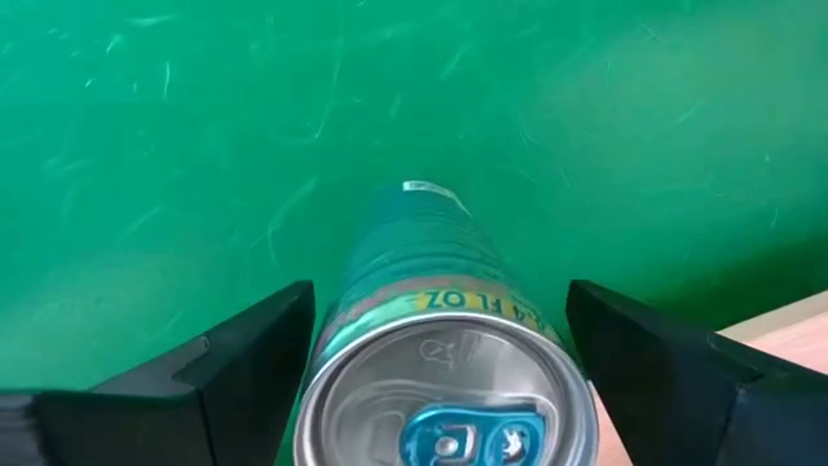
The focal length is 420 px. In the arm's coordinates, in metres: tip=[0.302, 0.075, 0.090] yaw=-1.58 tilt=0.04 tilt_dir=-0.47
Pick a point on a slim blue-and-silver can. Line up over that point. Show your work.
Slim blue-and-silver can: pixel (440, 277)
Spot straight below the gripper: (453, 305)
Gap right in the image ≈ -0.005 m
Gap up in the image ≈ 0.015 m
Image right, in the arm's axes = (cos(yaw), sin(yaw)) = (cos(-1.58), sin(-1.58)) = (-0.009, -1.000)
Image up, in the arm's axes = (-sin(yaw), cos(yaw)) = (1.000, -0.009)
Move = gap right × image right + gap up × image up = -0.005 × (-0.009, -1.000) + 0.015 × (1.000, -0.009) = (0.015, 0.005) m
Goal = tip + move = (0.302, 0.075) + (0.015, 0.005) = (0.317, 0.080) m
Length of the move = √(0.015² + 0.005²) = 0.016 m
Lined up before moving (within 0.02 m)? 0.016 < 0.02, so yes
